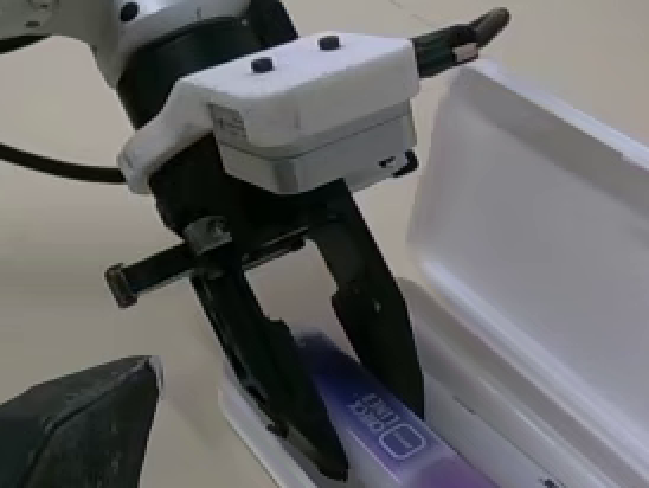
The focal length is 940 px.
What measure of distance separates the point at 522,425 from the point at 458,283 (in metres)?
0.069

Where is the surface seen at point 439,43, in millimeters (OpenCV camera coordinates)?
(33, -58, 267)

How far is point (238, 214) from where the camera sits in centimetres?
28.3

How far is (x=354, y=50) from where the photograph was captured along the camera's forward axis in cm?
23.8

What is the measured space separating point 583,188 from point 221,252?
0.377ft

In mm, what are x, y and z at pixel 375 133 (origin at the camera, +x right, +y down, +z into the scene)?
(14, -29, 244)

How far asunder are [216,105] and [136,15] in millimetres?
64

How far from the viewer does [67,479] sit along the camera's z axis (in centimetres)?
7.8

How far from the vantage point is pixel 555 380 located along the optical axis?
33.0 centimetres

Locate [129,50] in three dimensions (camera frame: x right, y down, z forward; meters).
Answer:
(-0.059, -0.059, 0.288)

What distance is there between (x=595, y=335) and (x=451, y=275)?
7.5cm

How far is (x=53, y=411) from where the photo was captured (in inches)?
3.18

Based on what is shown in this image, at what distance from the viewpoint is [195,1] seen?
0.283 meters

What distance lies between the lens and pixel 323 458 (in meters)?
0.289

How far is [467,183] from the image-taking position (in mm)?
340

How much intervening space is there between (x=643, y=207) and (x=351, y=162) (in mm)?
93

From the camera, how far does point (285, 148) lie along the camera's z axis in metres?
0.229

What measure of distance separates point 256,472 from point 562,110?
15.7 cm
